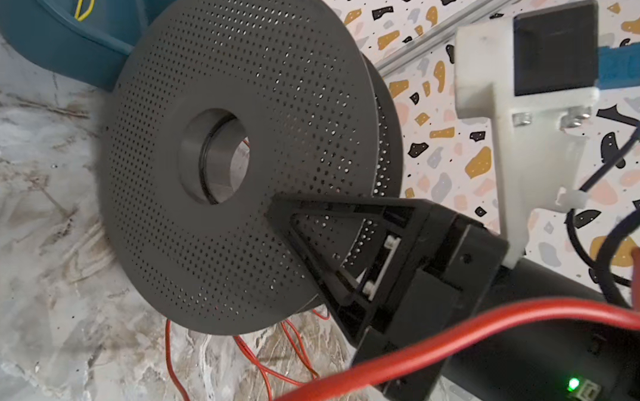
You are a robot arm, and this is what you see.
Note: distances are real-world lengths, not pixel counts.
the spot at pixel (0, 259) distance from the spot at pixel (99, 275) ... 6.3 cm
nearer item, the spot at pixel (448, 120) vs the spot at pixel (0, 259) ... the spot at pixel (0, 259)
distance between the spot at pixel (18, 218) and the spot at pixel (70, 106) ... 9.6 cm
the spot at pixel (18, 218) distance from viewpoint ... 22.3 cm
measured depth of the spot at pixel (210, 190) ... 25.4 cm
